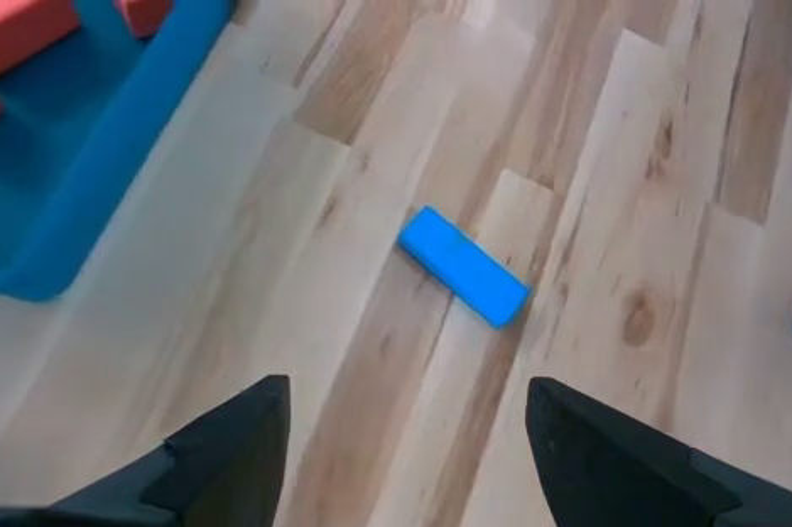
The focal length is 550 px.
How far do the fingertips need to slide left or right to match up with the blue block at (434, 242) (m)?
0.025 m right
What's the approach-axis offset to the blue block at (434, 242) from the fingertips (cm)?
about 19.7 cm
